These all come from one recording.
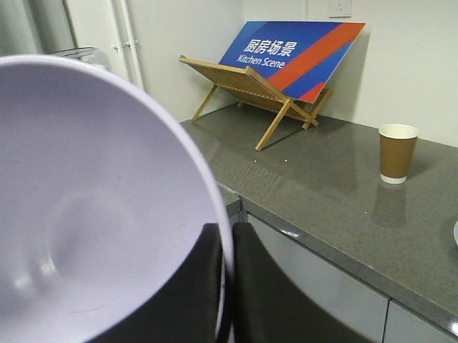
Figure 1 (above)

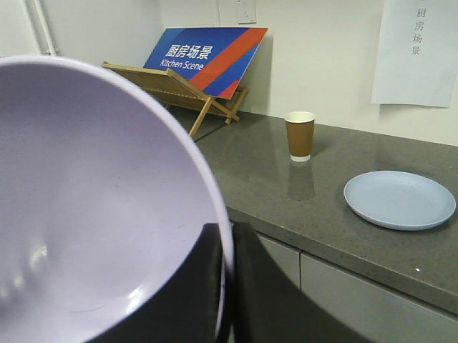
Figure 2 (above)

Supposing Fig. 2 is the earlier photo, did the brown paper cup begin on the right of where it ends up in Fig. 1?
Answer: No.
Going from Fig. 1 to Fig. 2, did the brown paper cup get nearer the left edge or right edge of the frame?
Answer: Left edge.
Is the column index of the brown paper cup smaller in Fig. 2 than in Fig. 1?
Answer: Yes.
